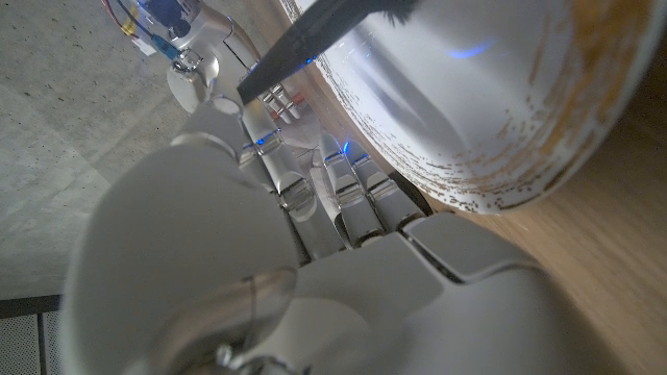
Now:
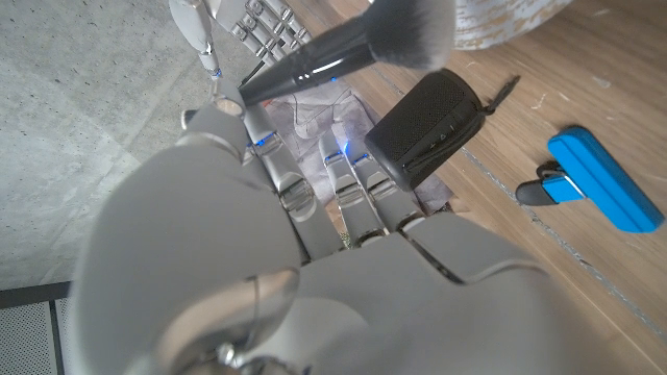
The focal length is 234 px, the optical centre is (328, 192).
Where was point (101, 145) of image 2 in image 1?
[64, 159]
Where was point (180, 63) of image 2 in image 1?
[166, 89]
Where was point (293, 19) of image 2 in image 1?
[282, 93]
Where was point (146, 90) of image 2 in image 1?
[125, 111]
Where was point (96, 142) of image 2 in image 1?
[59, 156]
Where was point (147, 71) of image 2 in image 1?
[129, 94]
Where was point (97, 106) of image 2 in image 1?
[67, 122]
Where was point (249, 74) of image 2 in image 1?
hidden
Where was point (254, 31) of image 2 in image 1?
hidden
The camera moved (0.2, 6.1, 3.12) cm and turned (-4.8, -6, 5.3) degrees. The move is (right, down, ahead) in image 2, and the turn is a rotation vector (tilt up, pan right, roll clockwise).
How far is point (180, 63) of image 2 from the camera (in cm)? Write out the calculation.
Match in image 1: (166, 89)
Lens distortion: small, but non-square pixels can throw off triangulation
Depth ≈ 77.2 cm
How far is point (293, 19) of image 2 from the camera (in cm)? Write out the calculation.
Match in image 1: (282, 93)
Lens distortion: small, but non-square pixels can throw off triangulation
Depth ≈ 34.9 cm
